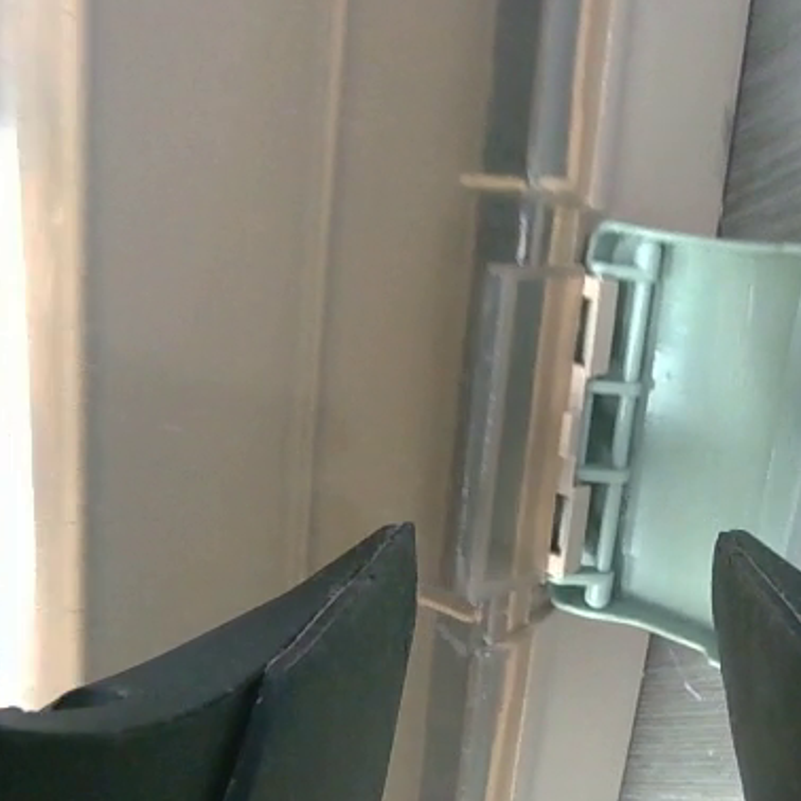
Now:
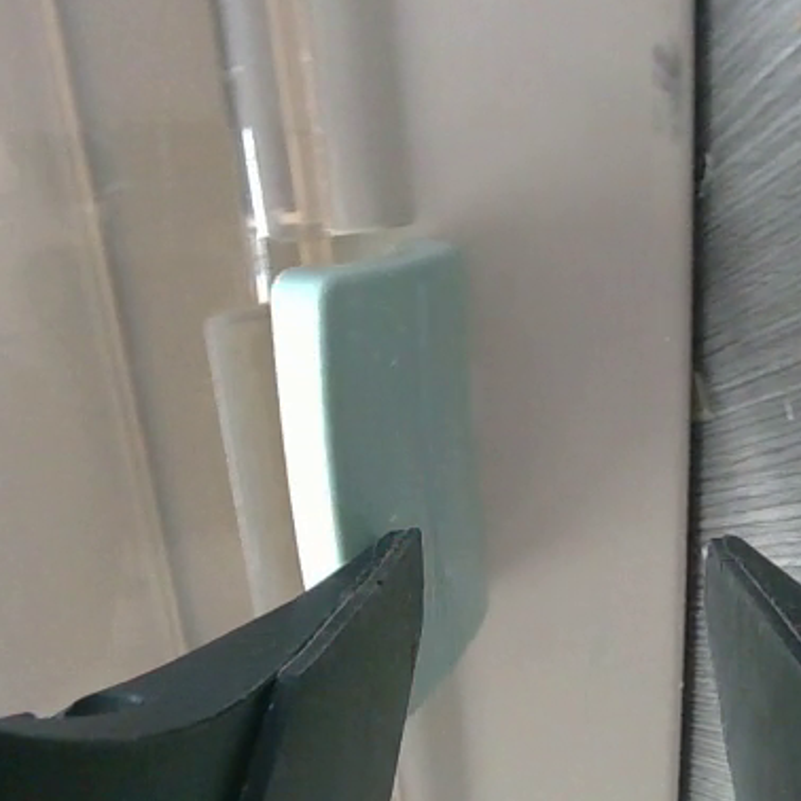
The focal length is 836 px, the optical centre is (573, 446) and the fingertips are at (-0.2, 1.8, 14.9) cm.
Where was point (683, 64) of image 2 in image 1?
[730, 126]
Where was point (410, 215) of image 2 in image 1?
[613, 203]
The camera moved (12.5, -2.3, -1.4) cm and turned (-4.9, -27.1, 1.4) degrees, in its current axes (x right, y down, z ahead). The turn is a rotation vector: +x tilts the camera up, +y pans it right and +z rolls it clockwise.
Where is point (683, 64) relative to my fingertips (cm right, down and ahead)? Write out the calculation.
Same point in image 1: (730, 126)
Lens distortion: small
Corrected for the turn = (730, 126) rotated by (4.9, 27.1, -1.4) degrees = (1228, -63)
Shift in x = 1228 - 683 = 545 px
Pixels from centre = 1228 - 573 = 655 px
Depth = (focal length * move right - pixels from centre * move ahead) / shift = (836 * 12.5 - 655 * (-1.4)) / 545 = (10450 - (-917)) / 545 = 11367 / 545 = 20.9 cm
Right of the camera = (x - centre x) * depth / focal length = (683 - 573) * 20.9 / 836 = 2.8 cm
Down from the camera = (y - centre y) * depth / focal length = (64 - 446) * 20.9 / 836 = -9.5 cm
From the fingertips = (right, down, depth) - fingertips = (2.8, -9.5, 20.9) - (-0.2, 1.8, 14.9) = (3.0, -11.3, 6.0) cm
Between the fingers? no
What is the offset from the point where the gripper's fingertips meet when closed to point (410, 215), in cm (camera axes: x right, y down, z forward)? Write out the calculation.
Same point in image 1: (613, 203)
Lens distortion: small
Corrected for the turn = (613, 203) rotated by (4.9, 27.1, -1.4) degrees = (1053, 71)
Shift in x = 1053 - 410 = 643 px
Pixels from centre = 1053 - 573 = 480 px
Depth = (focal length * move right - pixels from centre * move ahead) / shift = (836 * 12.5 - 480 * (-1.4)) / 643 = (10450 - (-672)) / 643 = 11122 / 643 = 17.3 cm
Right of the camera = (x - centre x) * depth / focal length = (410 - 573) * 17.3 / 836 = -3.4 cm
Down from the camera = (y - centre y) * depth / focal length = (215 - 446) * 17.3 / 836 = -4.8 cm
From the fingertips = (right, down, depth) - fingertips = (-3.4, -4.8, 17.3) - (-0.2, 1.8, 14.9) = (-3.2, -6.6, 2.4) cm
Between the fingers? no
